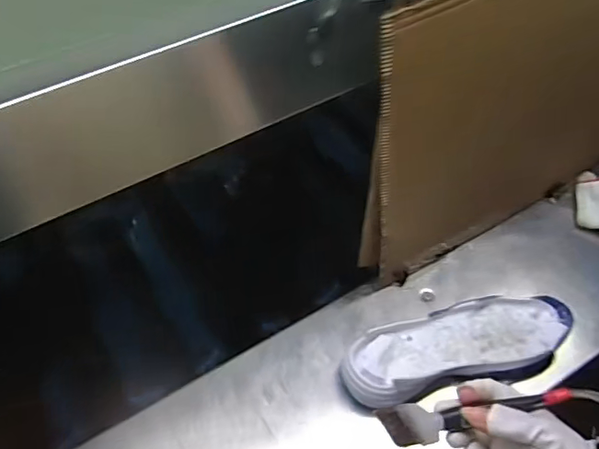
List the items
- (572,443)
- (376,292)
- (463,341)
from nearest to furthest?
(572,443), (463,341), (376,292)

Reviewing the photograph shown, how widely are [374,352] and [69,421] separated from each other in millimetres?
398

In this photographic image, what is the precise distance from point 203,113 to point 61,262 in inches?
12.88

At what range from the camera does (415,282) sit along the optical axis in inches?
28.64

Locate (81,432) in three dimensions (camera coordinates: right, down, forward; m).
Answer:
(-0.271, 0.259, 0.653)

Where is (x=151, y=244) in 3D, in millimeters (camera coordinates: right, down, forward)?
(-240, 32, 852)

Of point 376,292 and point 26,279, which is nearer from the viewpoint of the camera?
point 376,292

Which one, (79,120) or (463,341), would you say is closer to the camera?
(463,341)

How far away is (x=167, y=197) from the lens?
865 millimetres

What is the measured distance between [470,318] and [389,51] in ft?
1.236

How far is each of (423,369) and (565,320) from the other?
18.6 cm

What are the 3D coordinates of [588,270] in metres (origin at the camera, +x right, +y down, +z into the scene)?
(0.399, 0.063, 0.725)

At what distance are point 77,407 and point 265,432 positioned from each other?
26.4 cm

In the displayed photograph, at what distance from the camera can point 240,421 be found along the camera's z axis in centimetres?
60.4

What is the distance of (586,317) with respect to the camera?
2.294 feet

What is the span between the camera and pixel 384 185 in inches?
21.97

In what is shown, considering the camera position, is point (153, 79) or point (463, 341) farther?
point (153, 79)

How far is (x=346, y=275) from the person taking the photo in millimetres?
748

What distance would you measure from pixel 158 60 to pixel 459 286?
523 millimetres

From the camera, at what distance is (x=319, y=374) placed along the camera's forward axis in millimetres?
637

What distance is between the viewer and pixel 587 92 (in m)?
0.968

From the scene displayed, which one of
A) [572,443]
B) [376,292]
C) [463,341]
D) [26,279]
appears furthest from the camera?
[26,279]

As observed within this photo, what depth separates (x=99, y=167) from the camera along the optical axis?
78.6cm
